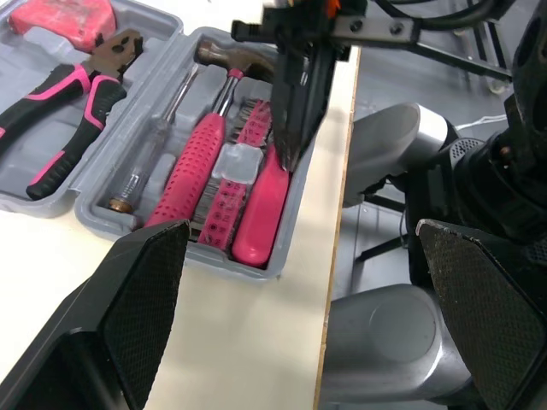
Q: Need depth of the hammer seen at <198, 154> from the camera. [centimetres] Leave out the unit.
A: 21.5
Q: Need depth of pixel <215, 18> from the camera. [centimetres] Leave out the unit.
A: 31.5
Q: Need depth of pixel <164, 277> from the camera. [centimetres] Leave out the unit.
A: 8.0
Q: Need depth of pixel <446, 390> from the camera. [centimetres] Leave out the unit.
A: 24.9
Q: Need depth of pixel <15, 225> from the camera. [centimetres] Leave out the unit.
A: 17.8
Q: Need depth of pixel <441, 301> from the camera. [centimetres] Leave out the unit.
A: 9.1
